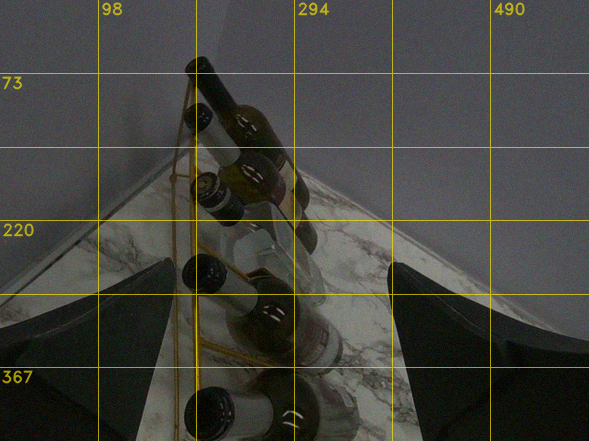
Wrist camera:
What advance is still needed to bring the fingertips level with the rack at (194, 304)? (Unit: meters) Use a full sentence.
Counting only the direction the gripper points, the rack at (194, 304) is ahead of the jaw tips by 0.045 metres.
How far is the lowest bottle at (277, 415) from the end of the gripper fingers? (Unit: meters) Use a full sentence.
The distance separating the lowest bottle at (277, 415) from the fingertips is 0.165 metres.
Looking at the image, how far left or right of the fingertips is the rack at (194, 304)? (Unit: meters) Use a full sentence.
The side offset from the fingertips to the rack at (194, 304) works out to 0.069 metres to the left.
